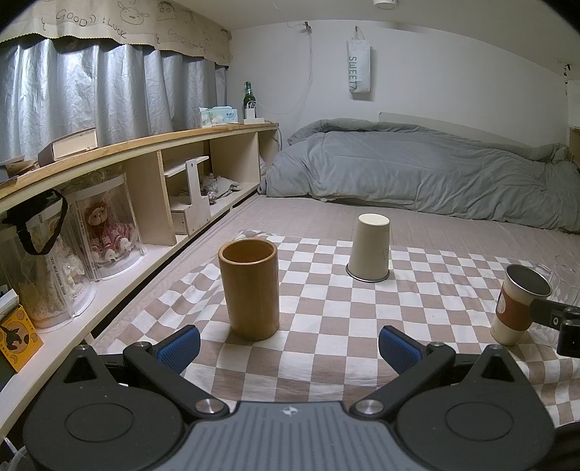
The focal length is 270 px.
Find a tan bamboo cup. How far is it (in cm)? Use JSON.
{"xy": [250, 278], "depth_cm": 30.0}
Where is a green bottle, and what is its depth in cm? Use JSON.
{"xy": [248, 100], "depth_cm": 128.4}
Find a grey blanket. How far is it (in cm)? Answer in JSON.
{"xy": [385, 164], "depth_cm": 104.6}
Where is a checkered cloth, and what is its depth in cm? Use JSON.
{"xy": [435, 295], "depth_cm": 41.6}
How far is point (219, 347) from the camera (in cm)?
33.7
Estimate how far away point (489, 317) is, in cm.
35.1
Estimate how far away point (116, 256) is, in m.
0.54
